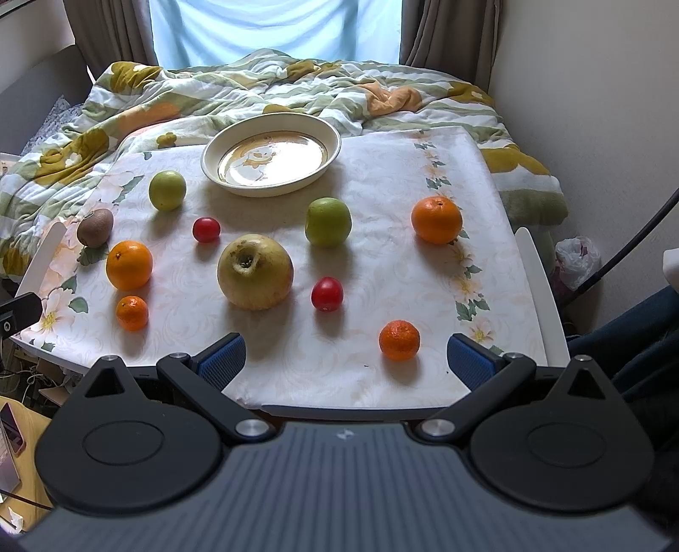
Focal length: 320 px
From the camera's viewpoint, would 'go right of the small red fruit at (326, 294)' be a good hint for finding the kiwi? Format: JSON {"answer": "no"}
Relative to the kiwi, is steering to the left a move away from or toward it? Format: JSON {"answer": "toward"}
